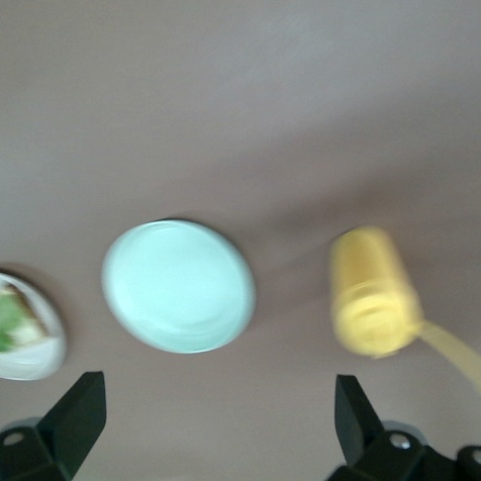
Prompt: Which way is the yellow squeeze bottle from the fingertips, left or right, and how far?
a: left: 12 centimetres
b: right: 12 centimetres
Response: b: right: 12 centimetres

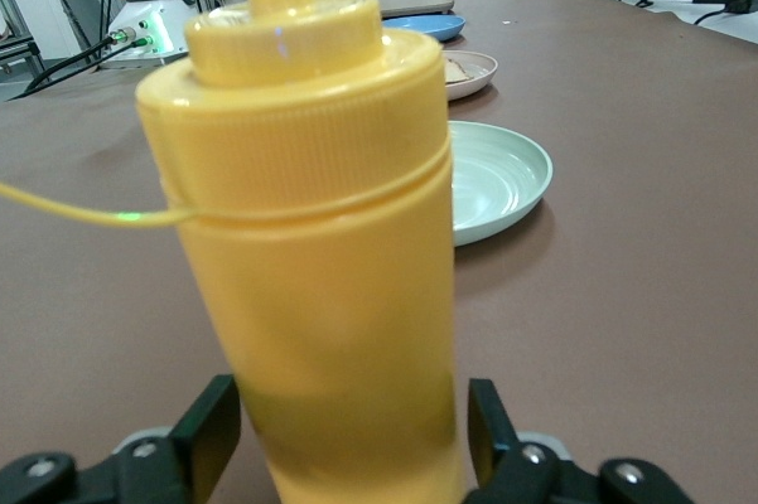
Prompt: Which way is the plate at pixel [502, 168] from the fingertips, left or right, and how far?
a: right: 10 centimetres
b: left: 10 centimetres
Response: a: right: 10 centimetres

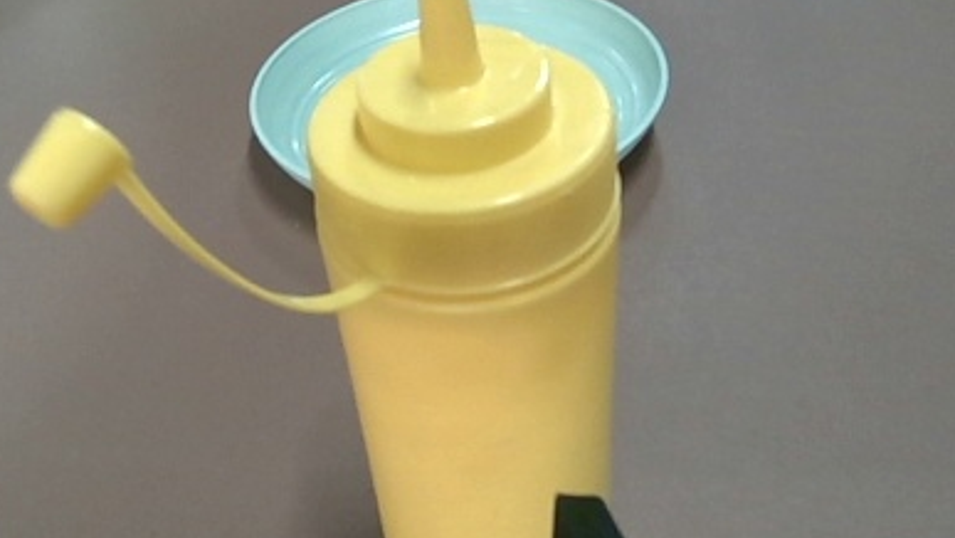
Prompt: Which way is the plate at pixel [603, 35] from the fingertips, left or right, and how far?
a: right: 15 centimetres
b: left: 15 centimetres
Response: a: right: 15 centimetres

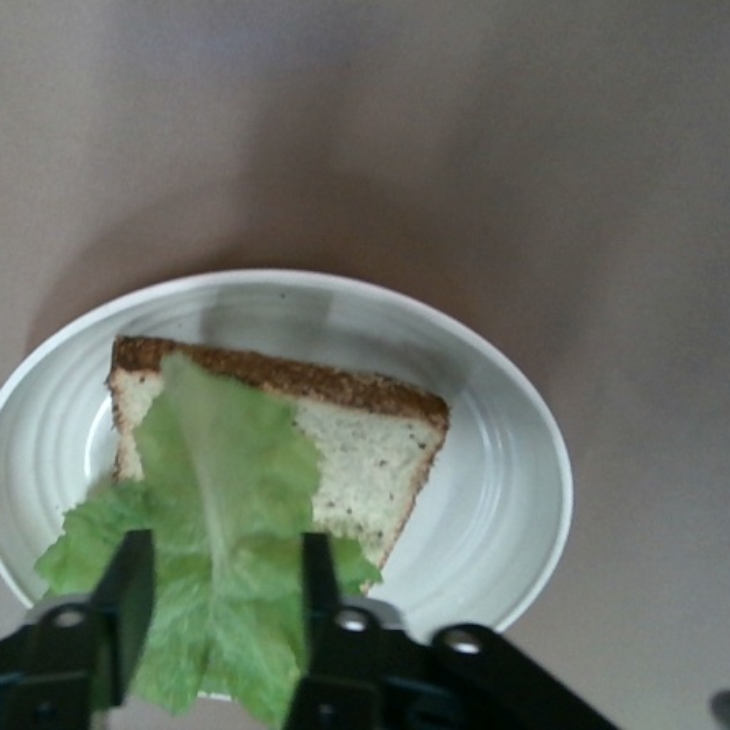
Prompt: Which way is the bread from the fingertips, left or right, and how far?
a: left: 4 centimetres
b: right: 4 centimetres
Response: b: right: 4 centimetres

